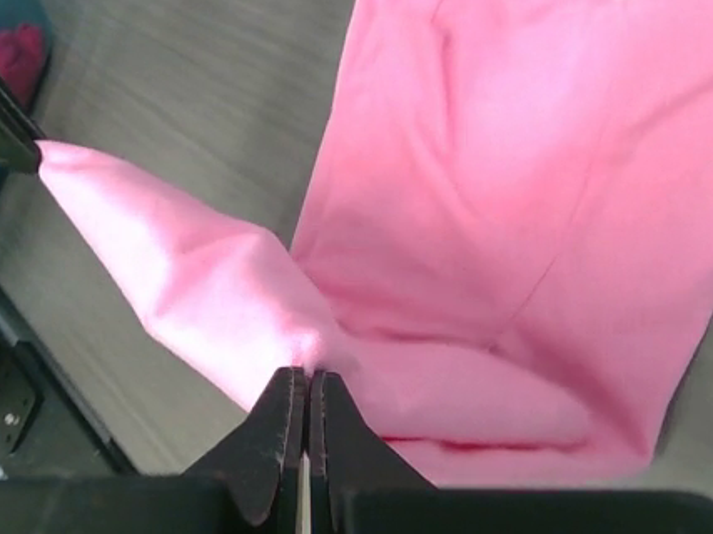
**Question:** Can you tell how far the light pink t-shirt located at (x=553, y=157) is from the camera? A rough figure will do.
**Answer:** 0.34 meters

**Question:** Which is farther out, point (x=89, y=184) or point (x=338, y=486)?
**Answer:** Point (x=89, y=184)

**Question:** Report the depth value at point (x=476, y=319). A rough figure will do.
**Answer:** 0.35 meters

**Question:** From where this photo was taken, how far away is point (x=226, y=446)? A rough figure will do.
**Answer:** 0.09 meters

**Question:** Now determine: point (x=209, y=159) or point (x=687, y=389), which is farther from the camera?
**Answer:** Point (x=209, y=159)

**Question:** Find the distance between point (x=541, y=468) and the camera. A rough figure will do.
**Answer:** 0.27 meters

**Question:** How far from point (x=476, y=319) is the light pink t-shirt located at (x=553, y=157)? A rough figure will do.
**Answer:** 0.09 meters

